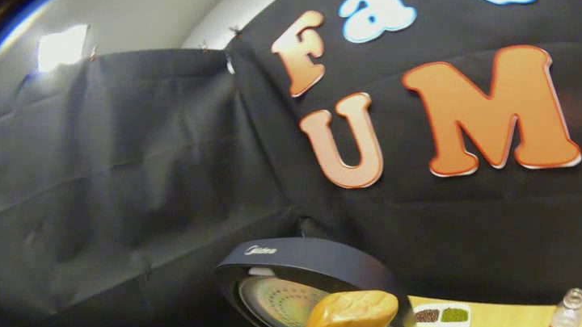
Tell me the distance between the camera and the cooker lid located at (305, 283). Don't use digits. seventeen centimetres
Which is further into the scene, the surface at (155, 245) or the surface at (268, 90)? the surface at (268, 90)
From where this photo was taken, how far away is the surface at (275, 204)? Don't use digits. one hundred five centimetres
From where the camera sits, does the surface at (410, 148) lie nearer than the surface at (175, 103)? yes
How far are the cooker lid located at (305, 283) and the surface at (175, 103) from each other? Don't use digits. one hundred seven centimetres
